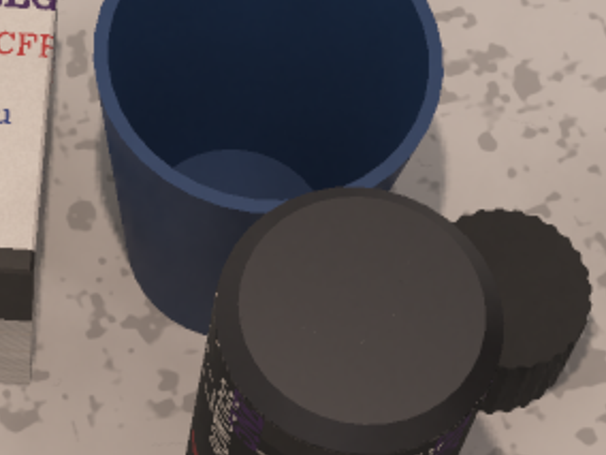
**Question:** Of point column 48, row 88 and point column 289, row 430, which has the smaller depth?
**Answer:** point column 289, row 430

**Question:** depth from camera for the can at pixel column 329, row 411
(Unit: millimetres)
**Answer:** approx. 473 mm

**Question:** How far is point column 77, row 142 from me, looking through this camera? (Unit: millimetres)
**Answer:** approx. 640 mm

**Question:** am i right that point column 244, row 415 is further from camera than point column 346, row 122
(Y/N)
**Answer:** N

